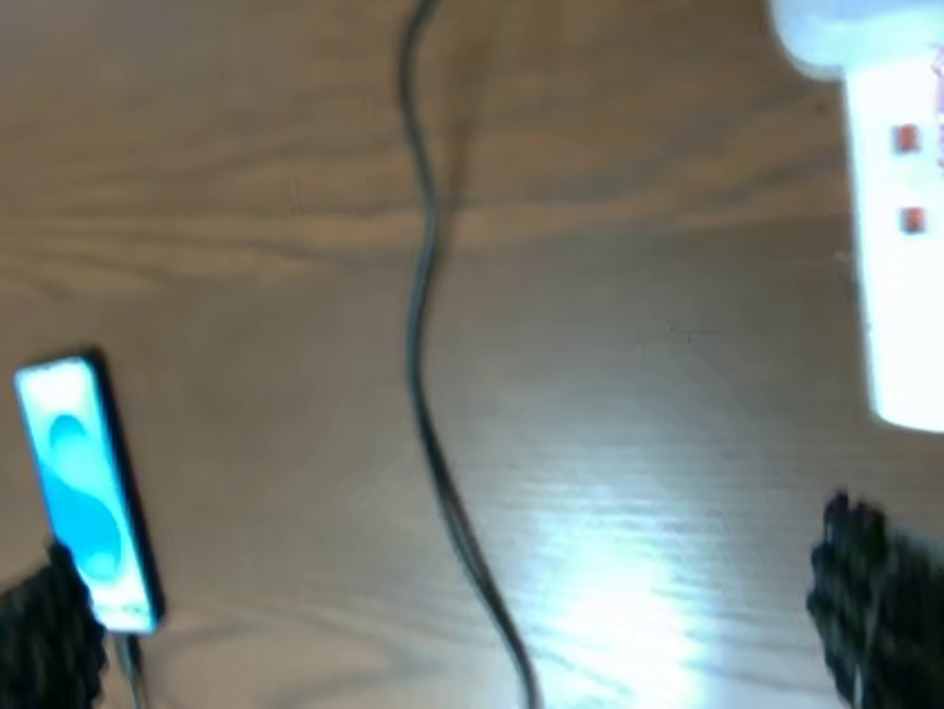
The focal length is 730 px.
The phone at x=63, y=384 lies at roughly 405 millimeters from the camera.
Measured sideways from the fingers, the position of the phone is 206 millimeters left.
